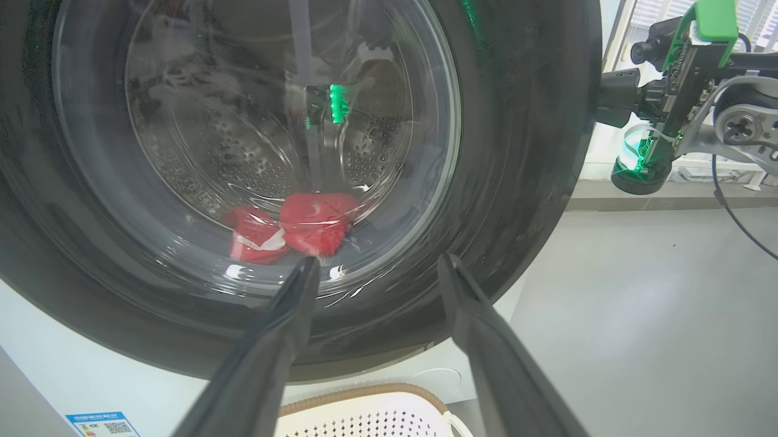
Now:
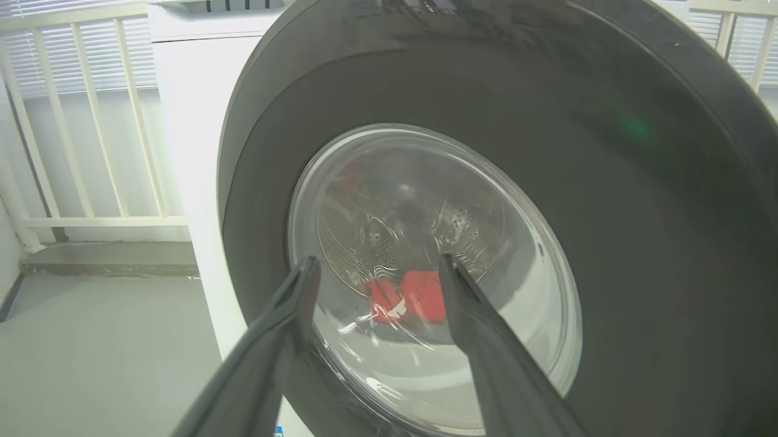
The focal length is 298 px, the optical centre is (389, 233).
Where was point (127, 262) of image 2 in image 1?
out of view
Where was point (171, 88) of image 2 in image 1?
out of view
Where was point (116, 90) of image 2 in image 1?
out of view
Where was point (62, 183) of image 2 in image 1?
out of view
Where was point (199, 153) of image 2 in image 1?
out of view
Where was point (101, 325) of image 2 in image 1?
out of view
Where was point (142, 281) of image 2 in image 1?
out of view
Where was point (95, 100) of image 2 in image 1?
out of view
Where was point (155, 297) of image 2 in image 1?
out of view
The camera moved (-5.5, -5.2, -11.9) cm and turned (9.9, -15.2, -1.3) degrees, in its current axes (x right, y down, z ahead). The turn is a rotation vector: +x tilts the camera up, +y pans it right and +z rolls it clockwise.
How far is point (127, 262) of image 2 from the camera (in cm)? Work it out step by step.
Same point in image 1: out of view, so can't triangulate
Depth ~ 121.7 cm
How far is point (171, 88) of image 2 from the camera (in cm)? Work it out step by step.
Same point in image 1: out of view, so can't triangulate
Depth ~ 32.5 cm
